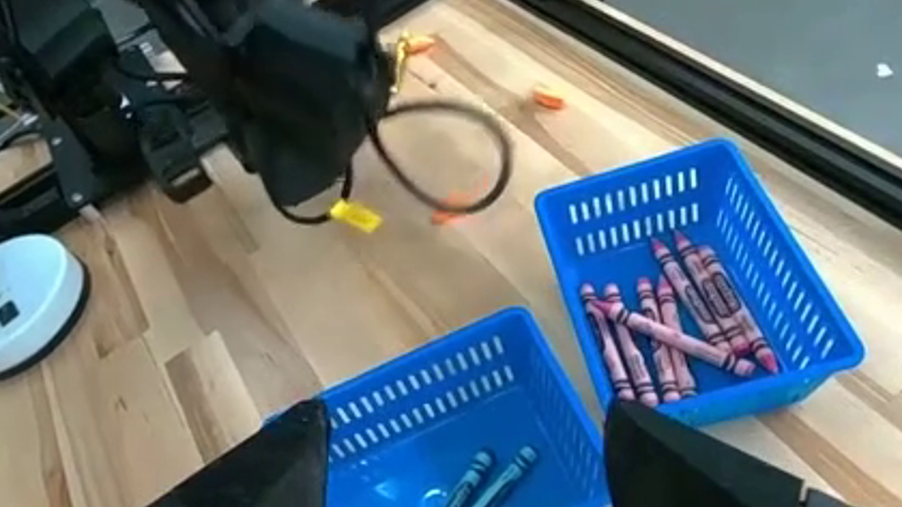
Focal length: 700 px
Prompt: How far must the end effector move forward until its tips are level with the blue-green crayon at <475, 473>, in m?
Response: 0.220

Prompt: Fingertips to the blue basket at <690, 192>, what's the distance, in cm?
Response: 34.3

